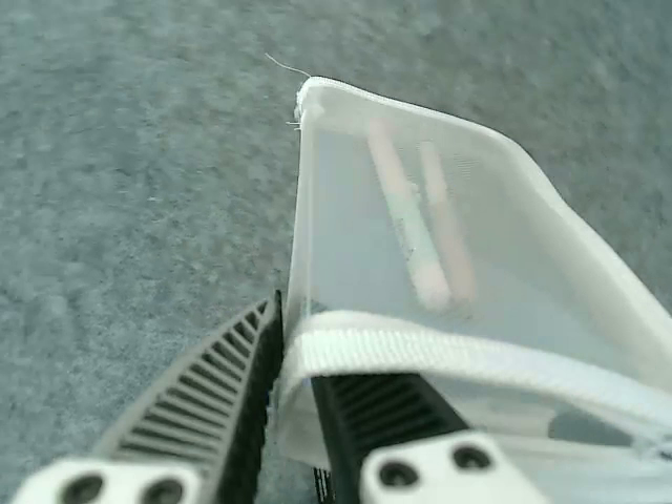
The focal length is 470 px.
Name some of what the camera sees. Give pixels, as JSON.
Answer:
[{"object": "see-through mesh pouch", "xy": [441, 240]}]

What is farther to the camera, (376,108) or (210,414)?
(376,108)

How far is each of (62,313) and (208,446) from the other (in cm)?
20.1

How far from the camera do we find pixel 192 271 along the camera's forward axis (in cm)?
25.1

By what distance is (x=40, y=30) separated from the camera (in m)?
0.243

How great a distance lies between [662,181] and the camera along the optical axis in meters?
0.286

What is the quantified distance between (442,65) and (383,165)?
0.068 metres

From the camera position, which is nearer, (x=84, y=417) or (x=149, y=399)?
(x=149, y=399)

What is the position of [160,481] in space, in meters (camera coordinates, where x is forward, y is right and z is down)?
(0.069, -0.025, 0.033)

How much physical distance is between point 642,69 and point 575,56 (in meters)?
0.044

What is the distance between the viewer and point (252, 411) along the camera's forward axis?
9.2cm

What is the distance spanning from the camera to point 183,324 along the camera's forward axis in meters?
0.250

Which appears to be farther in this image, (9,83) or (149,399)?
(9,83)

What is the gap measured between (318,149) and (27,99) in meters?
0.150

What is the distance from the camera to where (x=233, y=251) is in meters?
0.254

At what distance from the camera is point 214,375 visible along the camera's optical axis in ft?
0.309

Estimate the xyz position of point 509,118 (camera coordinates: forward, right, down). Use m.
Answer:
(0.275, 0.101, -0.080)

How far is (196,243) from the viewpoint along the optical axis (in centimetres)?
25.1
